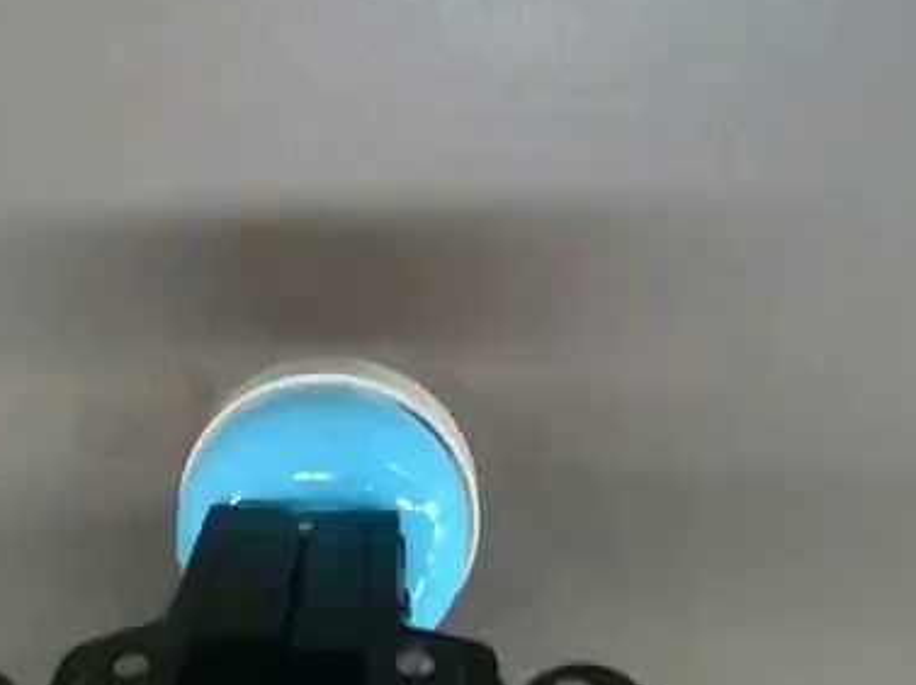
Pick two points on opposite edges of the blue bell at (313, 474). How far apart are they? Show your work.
Actual span ≈ 5.9 cm
Edge pixels: (192, 446), (480, 513)
Span in pixels = √((480 - 192)² + (513 - 446)²) = 296 px
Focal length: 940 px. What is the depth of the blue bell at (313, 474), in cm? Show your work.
Depth = focal length × actual span / span in pixels = 940 × 5.9 / 296 = 18.7 cm
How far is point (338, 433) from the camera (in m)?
0.178
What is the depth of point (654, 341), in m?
0.193
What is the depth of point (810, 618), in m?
0.202
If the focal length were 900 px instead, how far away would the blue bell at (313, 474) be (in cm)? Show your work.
Depth = focal length × actual span / span in pixels = 900 × 5.9 / 296 = 17.9 cm
